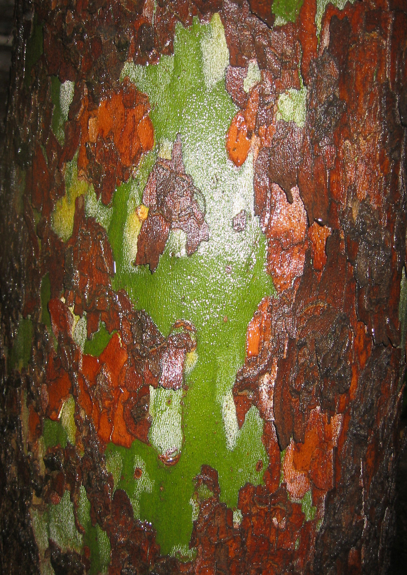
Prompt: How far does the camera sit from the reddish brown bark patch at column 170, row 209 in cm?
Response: About 46.7 centimetres

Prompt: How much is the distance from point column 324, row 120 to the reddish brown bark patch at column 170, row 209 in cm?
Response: About 13.6 centimetres

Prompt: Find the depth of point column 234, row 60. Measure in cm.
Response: About 45.9 centimetres

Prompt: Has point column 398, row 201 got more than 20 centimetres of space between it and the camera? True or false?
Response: True

